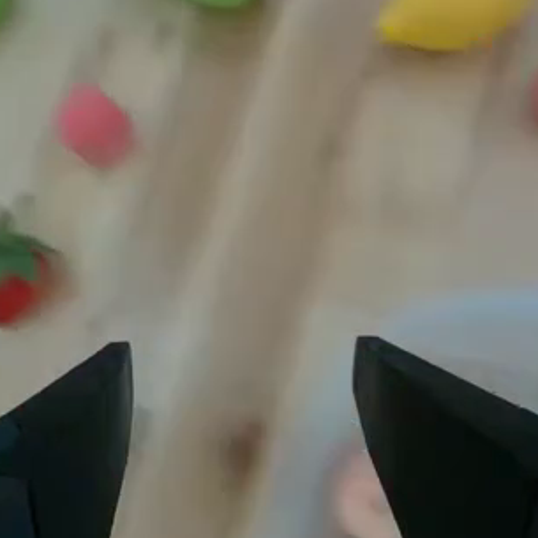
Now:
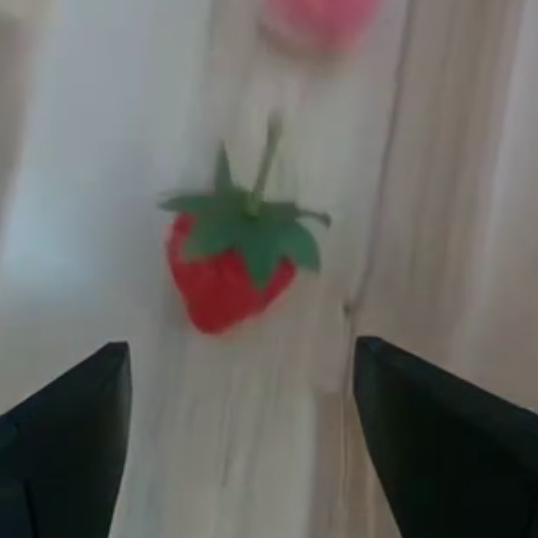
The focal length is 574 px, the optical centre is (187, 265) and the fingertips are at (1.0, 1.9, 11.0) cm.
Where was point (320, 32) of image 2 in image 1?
[79, 149]
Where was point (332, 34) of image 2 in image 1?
[86, 150]
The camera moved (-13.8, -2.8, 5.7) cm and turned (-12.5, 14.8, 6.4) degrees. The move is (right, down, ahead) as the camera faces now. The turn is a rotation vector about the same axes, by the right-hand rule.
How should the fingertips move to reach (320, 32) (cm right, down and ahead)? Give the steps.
In image 1: (79, 149)
Lens distortion: small
Without the rotation = (79, 149) rotated by (12.5, -14.8, -6.4) degrees = (-124, 16)
Disparity in x = -124 - 320 = -444 px
Pixels from centre = -124 - 187 = -311 px
Depth = (focal length * move right - pixels from centre * move ahead) / disparity = (574 * (-13.8) - (-311) * 5.7) / (-444) = (-7921.2 - (-1772.7)) / (-444) = -6148.5 / (-444) = 13.8 cm
Right of the camera = (x - centre x) * depth / focal length = (320 - 187) * 13.8 / 574 = 3.2 cm
Down from the camera = (y - centre y) * depth / focal length = (32 - 265) * 13.8 / 574 = -5.6 cm
Offset = (right, down, depth) - fingertips = (3.2, -5.6, 13.8) - (1.0, 1.9, 11.0) = (2.2, -7.5, 2.8) cm
If I closed now, would that point be between the fingertips? no
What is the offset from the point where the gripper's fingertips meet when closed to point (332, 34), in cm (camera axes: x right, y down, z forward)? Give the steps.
In image 1: (86, 150)
Lens distortion: small
Without the rotation = (86, 150) rotated by (12.5, -14.8, -6.4) degrees = (-115, 17)
Disparity in x = -115 - 332 = -447 px
Pixels from centre = -115 - 187 = -302 px
Depth = (focal length * move right - pixels from centre * move ahead) / disparity = (574 * (-13.8) - (-302) * 5.7) / (-447) = (-7921.2 - (-1721.4)) / (-447) = -6199.8 / (-447) = 13.9 cm
Right of the camera = (x - centre x) * depth / focal length = (332 - 187) * 13.9 / 574 = 3.5 cm
Down from the camera = (y - centre y) * depth / focal length = (34 - 265) * 13.9 / 574 = -5.6 cm
Offset = (right, down, depth) - fingertips = (3.5, -5.6, 13.9) - (1.0, 1.9, 11.0) = (2.5, -7.5, 2.9) cm
If I closed now, would that point be between the fingertips? no
